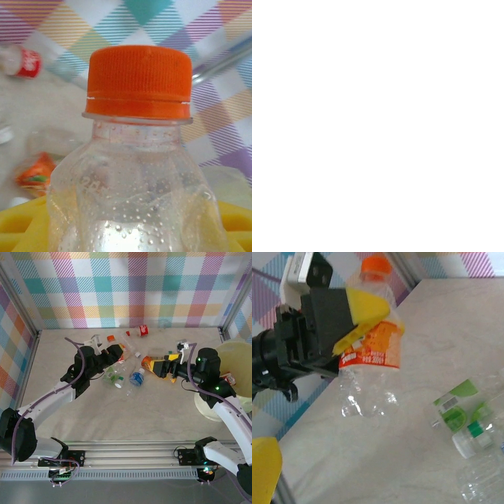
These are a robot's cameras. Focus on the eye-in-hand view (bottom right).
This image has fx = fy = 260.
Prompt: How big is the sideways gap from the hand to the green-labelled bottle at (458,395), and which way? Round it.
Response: 3 in right

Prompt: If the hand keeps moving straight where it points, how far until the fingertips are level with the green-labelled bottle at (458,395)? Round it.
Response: Approximately 11 in

